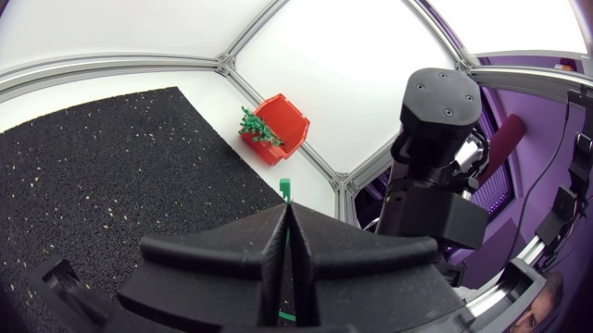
Operator: camera to the surface at (387, 210) distance pls
Robot: About 0.163m.
Operator: Estimate the distance from the camera to the surface at (271, 67).
Robot: About 0.782m.
Operator: Compared with the surface at (344, 174), is the surface at (451, 220) closer to the camera? Answer yes or no.
Robot: Yes.
Operator: Give me the depth of the surface at (387, 166).
Robot: About 0.772m.
